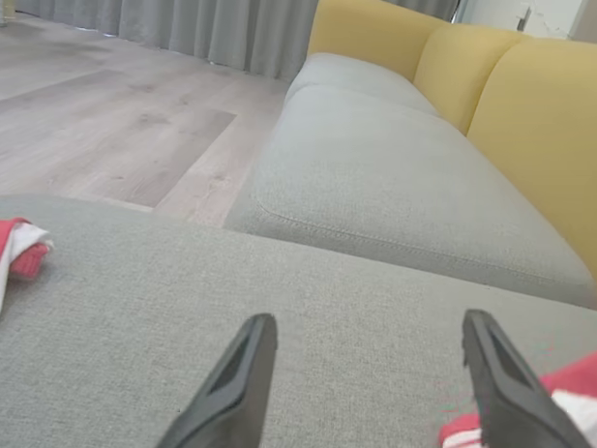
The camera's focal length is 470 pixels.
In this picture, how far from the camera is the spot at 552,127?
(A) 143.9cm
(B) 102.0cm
B

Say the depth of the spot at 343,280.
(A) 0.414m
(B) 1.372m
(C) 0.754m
A

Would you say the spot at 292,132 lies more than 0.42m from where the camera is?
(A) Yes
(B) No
A

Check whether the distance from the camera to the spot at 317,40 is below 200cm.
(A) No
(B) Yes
A

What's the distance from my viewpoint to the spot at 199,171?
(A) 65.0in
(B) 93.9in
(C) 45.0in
A

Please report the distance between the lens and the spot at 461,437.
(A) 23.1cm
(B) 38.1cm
A

